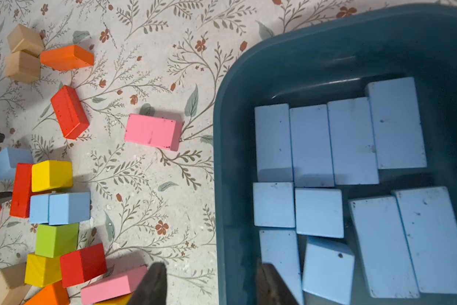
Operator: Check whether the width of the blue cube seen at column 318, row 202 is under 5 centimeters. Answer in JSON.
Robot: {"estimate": true}
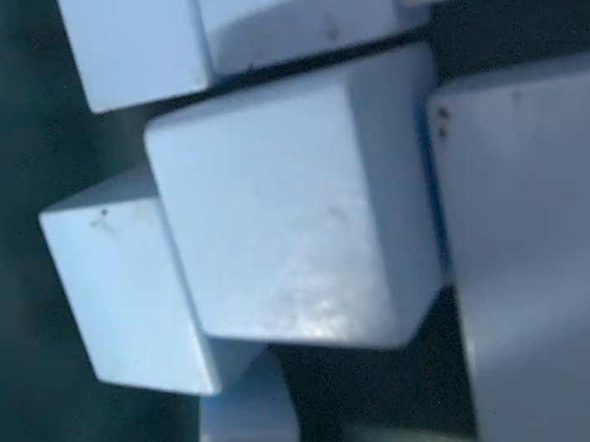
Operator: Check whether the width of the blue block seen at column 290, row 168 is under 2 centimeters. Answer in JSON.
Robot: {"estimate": false}
